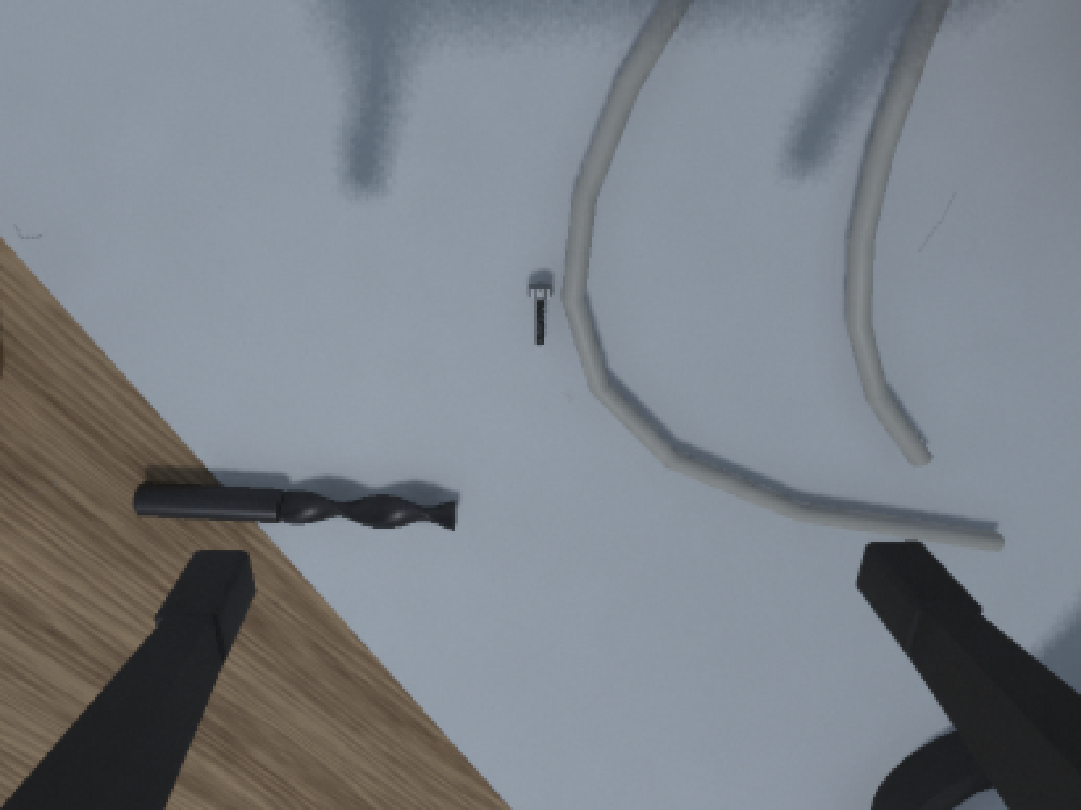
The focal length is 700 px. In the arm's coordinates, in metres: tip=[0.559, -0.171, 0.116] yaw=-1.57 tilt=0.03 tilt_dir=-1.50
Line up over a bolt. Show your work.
Bolt: at (540, 309)
Where the gripper would land: (513, 355)
Offset right in the image ≈ 0.007 m
Offset up in the image ≈ 0.016 m
Image right, in the arm's axes = (cos(yaw), sin(yaw)) = (cos(-1.57), sin(-1.57)) = (0.001, -1.000)
Image up, in the arm's axes = (-sin(yaw), cos(yaw)) = (1.000, 0.001)
Move = offset right × image right + offset up × image up = 0.007 × (0.001, -1.000) + 0.016 × (1.000, 0.001) = (0.016, -0.007) m
New position = tip + move = (0.559, -0.171) + (0.016, -0.007) = (0.575, -0.178) m
Distance to move = √(0.016² + (-0.007)²) = 0.017 m
Lined up before the move (within 0.02 m)? 0.017 < 0.02, so yes
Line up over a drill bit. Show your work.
Drill bit: at (282, 506)
Where the gripper would land: (513, 355)
Offset right in the image ≈ -0.072 m
Offset up in the image ≈ -0.045 m
Image right, in the arm's axes = (cos(yaw), sin(yaw)) = (cos(-1.57), sin(-1.57)) = (0.001, -1.000)
Image up, in the arm's axes = (-sin(yaw), cos(yaw)) = (1.000, 0.001)
Move = offset right × image right + offset up × image up = -0.072 × (0.001, -1.000) + (-0.045) × (1.000, 0.001) = (-0.045, 0.072) m
New position = tip + move = (0.559, -0.171) + (-0.045, 0.072) = (0.514, -0.099) m
Distance to move = √((-0.045)² + 0.072²) = 0.085 m
Lined up before the move (within 0.02 m)? 0.085 ≥ 0.02, so no
